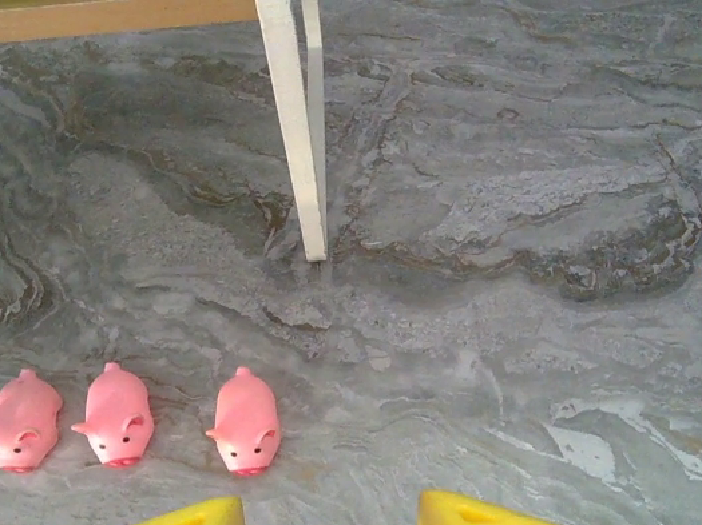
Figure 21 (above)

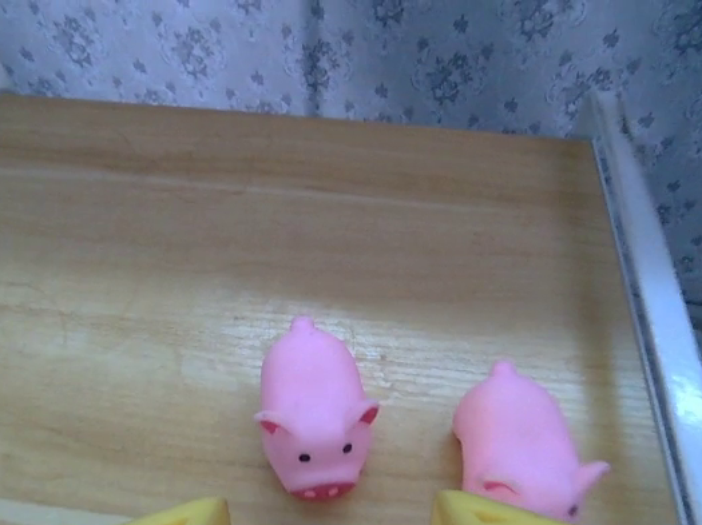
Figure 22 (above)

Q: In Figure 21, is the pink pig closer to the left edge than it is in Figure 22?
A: yes
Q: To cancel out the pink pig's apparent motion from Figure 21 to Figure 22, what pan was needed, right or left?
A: right
